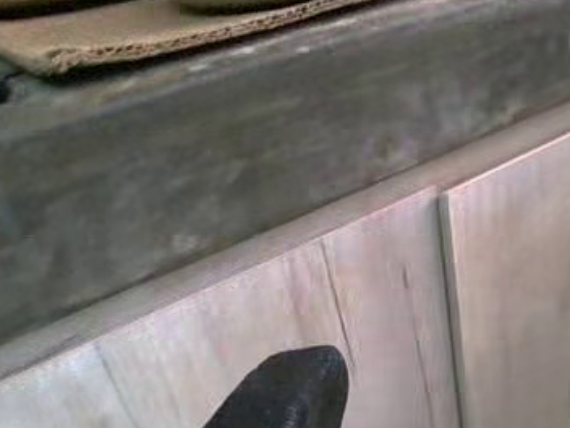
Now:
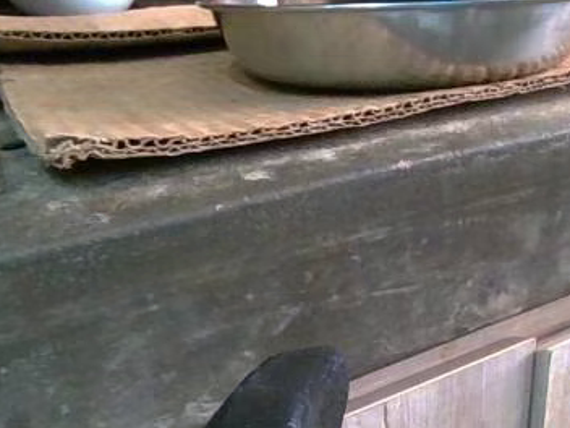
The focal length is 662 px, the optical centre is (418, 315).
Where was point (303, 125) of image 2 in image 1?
[228, 29]
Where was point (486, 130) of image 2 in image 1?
[367, 22]
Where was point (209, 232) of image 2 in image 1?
[171, 106]
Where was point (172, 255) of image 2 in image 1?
[148, 123]
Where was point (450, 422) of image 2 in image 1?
[377, 256]
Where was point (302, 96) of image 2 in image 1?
[223, 15]
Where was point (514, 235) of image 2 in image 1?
[400, 101]
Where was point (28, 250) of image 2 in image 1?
[52, 123]
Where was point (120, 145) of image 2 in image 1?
[99, 52]
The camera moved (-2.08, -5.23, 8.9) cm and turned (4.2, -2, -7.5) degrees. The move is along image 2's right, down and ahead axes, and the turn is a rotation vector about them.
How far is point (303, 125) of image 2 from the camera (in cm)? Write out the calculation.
In image 1: (228, 29)
Lens distortion: small
With the camera's turn undone = (228, 29) rotated by (-4.2, 2, 7.5) degrees = (292, 67)
Shift in y = 67 - 125 = -58 px
Pixels from centre = 67 - 315 = -248 px
Depth = (focal length · move down - pixels from centre · move ahead) / shift = (662 · (-5.23) - (-248) · 8.9) / (-58) = (-3462.26 - (-2207.2)) / (-58) = -1255.06 / (-58) = 21.6 cm
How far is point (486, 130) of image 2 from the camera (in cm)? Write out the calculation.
In image 1: (367, 22)
Lens distortion: small
With the camera's turn undone = (367, 22) rotated by (-4.2, 2, 7.5) degrees = (426, 76)
Shift in x = 426 - 486 = -60 px
Pixels from centre = 426 - 418 = 8 px
Depth = (focal length · move right - pixels from centre · move ahead) / shift = (662 · (-2.08) - 8 · 8.9) / (-60) = (-1376.96 - 71.2) / (-60) = -1448.16 / (-60) = 24.1 cm
